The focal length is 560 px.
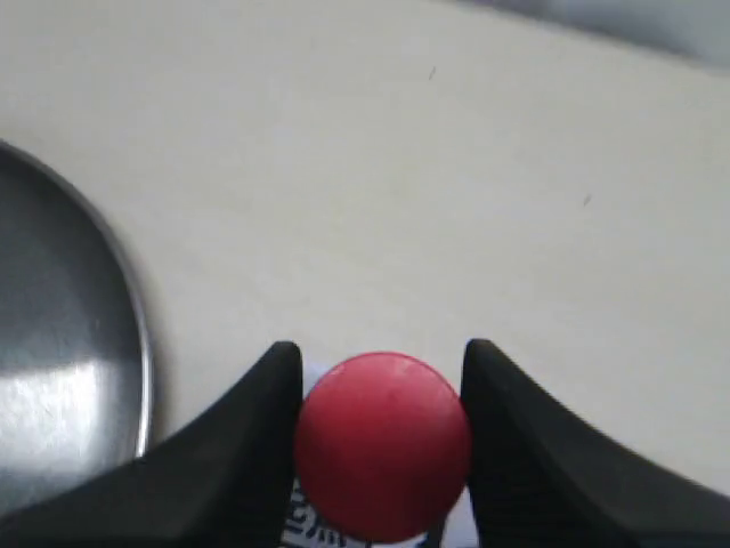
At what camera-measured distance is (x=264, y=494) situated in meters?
0.083

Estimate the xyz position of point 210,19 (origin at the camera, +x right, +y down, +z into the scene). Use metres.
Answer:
(-0.076, -0.114, 0.279)

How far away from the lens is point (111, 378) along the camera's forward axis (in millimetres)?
224

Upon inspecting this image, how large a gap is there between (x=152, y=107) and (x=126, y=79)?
20mm

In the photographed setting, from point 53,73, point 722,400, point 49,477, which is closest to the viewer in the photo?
point 49,477

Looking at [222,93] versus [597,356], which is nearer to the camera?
[597,356]

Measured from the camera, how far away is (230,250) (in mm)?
248

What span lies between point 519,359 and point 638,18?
0.606 feet

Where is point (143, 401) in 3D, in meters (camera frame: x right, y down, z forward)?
(-0.085, 0.057, 0.217)

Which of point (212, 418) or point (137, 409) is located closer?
point (212, 418)

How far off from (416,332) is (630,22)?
7.59 inches

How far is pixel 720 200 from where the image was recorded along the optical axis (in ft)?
0.861

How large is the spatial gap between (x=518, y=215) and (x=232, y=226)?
0.425 ft

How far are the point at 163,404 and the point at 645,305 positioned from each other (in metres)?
0.209

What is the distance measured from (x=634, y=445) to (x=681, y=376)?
0.122 feet

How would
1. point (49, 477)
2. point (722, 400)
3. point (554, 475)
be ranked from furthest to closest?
point (722, 400) → point (49, 477) → point (554, 475)

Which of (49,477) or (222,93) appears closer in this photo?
(49,477)

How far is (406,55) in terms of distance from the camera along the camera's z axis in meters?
0.277

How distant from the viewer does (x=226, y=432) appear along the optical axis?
0.079m

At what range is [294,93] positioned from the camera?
0.270 metres

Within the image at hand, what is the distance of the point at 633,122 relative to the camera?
271mm

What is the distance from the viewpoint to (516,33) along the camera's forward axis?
28.2cm

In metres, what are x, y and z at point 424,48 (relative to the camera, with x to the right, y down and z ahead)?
(0.030, -0.100, 0.278)
